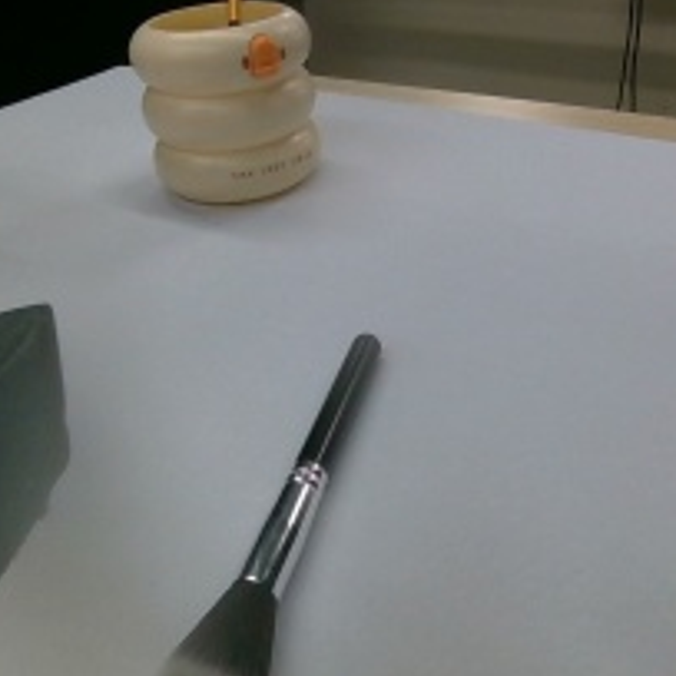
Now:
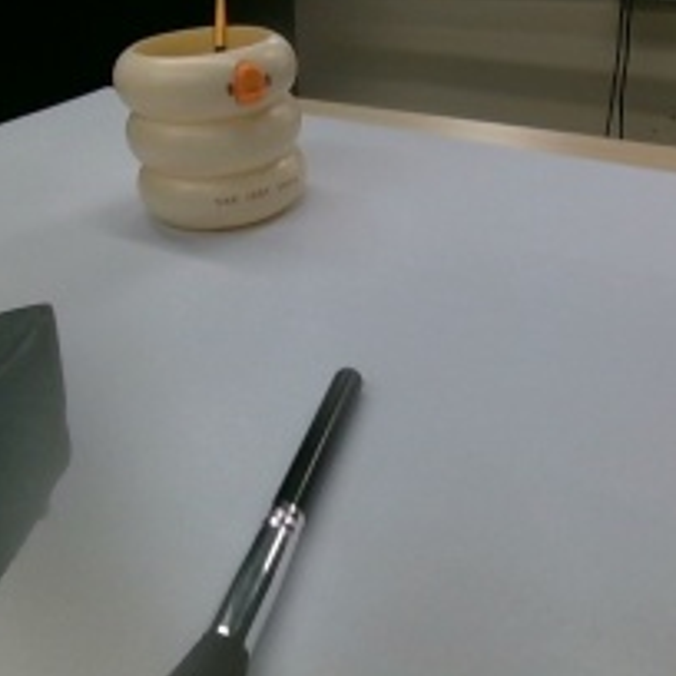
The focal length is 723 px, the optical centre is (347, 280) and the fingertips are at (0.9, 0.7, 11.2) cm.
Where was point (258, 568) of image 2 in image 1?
[284, 521]
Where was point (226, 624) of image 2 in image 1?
[255, 573]
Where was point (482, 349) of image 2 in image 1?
[496, 317]
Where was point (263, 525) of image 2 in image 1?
[287, 481]
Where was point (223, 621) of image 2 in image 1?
[251, 571]
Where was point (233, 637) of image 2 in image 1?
[262, 584]
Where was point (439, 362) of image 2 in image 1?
[454, 329]
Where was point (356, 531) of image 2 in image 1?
[375, 493]
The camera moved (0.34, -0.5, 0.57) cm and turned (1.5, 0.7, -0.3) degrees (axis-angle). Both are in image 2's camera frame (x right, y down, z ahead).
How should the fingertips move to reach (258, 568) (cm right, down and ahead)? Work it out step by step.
Match in image 1: (284, 521)
Lens distortion: small
Corrected for the turn = (284, 521) rotated by (-1.5, -0.7, 0.3) degrees = (273, 542)
Disparity in y = 542 - 568 = -26 px
Pixels from centre = 542 - 280 = 262 px
Depth = (focal length · move down - pixels from centre · move ahead) / disparity = (723 · (-0.5) - 262 · 0.57) / (-26) = (-361.5 - 149.34) / (-26) = -510.84 / (-26) = 19.6 cm
Right of the camera = (x - centre x) · depth / focal length = (258 - 347) · 19.6 / 723 = -2.4 cm
Down from the camera = (y - centre y) · depth / focal length = (568 - 280) · 19.6 / 723 = 7.8 cm
From the fingertips = (right, down, depth) - fingertips = (-2.4, 7.8, 19.6) - (0.9, 0.7, 11.2) = (-3.3, 7.1, 8.4) cm
Between the fingers? no
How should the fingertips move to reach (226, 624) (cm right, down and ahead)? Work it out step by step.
Match in image 1: (255, 573)
Lens distortion: small
Corrected for the turn = (255, 573) rotated by (-1.5, -0.7, 0.3) degrees = (243, 595)
Disparity in y = 595 - 624 = -29 px
Pixels from centre = 595 - 280 = 315 px
Depth = (focal length · move down - pixels from centre · move ahead) / disparity = (723 · (-0.5) - 315 · 0.57) / (-29) = (-361.5 - 179.55) / (-29) = -541.05 / (-29) = 18.7 cm
Right of the camera = (x - centre x) · depth / focal length = (226 - 347) · 18.7 / 723 = -3.1 cm
Down from the camera = (y - centre y) · depth / focal length = (624 - 280) · 18.7 / 723 = 8.9 cm
From the fingertips = (right, down, depth) - fingertips = (-3.1, 8.9, 18.7) - (0.9, 0.7, 11.2) = (-4.0, 8.2, 7.5) cm
Between the fingers? no
